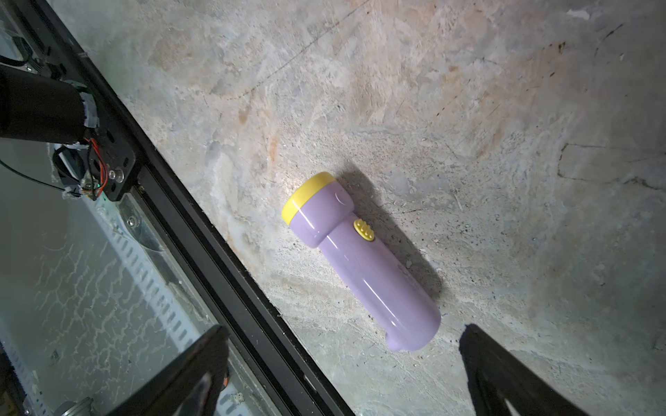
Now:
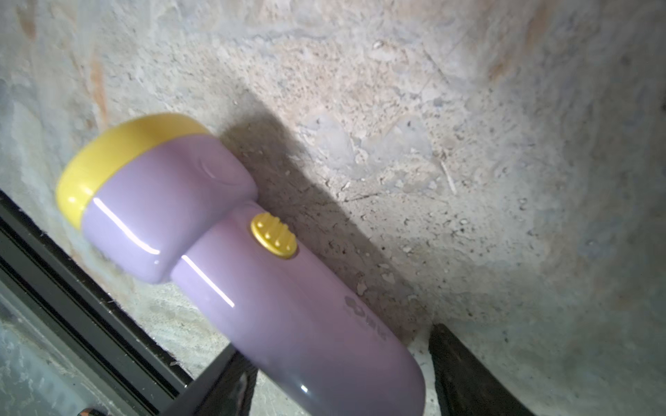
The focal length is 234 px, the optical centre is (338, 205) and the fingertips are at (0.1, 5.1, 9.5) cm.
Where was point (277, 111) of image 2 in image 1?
[370, 166]
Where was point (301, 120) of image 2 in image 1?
[382, 171]
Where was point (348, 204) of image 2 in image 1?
[404, 214]
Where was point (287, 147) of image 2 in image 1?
[373, 183]
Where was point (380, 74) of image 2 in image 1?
[424, 152]
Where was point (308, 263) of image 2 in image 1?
[380, 245]
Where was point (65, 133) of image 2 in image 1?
[246, 170]
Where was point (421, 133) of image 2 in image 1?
[444, 180]
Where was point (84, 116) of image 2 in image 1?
[260, 162]
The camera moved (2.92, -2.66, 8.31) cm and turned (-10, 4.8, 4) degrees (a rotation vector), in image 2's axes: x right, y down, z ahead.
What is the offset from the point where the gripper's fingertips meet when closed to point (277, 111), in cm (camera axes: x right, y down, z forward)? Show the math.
Same point in image 1: (370, 166)
Lens distortion: small
Without the rotation = (370, 166) rotated by (10, -4.8, -4) degrees = (347, 121)
Parallax in x = 347 - 277 = 70 px
Pixels from centre = 347 - 338 = 9 px
Depth = (focal length × move right - pixels from centre × move ahead) / parallax = (234 × 2.92 - 9 × 8.31) / 70 = (683.28 - 74.79) / 70 = 608.49 / 70 = 8.7 cm
Right of the camera ≈ -2.3 cm
Down from the camera ≈ -3.3 cm
From the fingertips = (right, down, depth) - fingertips = (-2.3, -3.3, 8.7) - (0.1, 5.1, 9.5) = (-2.4, -8.4, -0.8) cm
If I closed now, would that point be between the fingertips? no
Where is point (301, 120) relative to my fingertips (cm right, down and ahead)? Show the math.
Same point in image 1: (382, 171)
Lens distortion: small
Without the rotation = (382, 171) rotated by (10, -4.8, -4) degrees = (359, 126)
Parallax in x = 359 - 301 = 58 px
Pixels from centre = 359 - 338 = 21 px
Depth = (focal length × move right - pixels from centre × move ahead) / parallax = (234 × 2.92 - 21 × 8.31) / 58 = (683.28 - 174.51) / 58 = 508.77 / 58 = 8.8 cm
Right of the camera ≈ -1.4 cm
Down from the camera ≈ -3.0 cm
From the fingertips = (right, down, depth) - fingertips = (-1.4, -3.0, 8.8) - (0.1, 5.1, 9.5) = (-1.5, -8.1, -0.7) cm
If I closed now, would that point be between the fingertips? no
